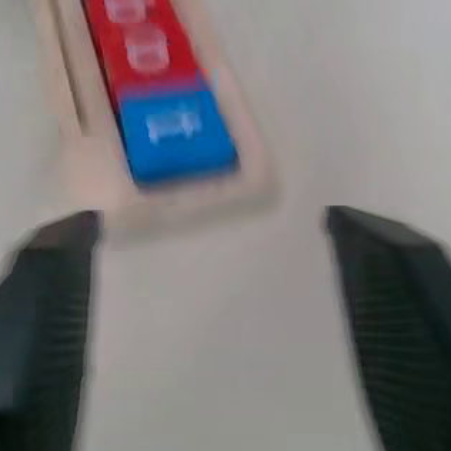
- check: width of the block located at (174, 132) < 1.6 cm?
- No.
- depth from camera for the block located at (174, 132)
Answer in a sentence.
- The block located at (174, 132) lies at roughly 18.9 cm from the camera.
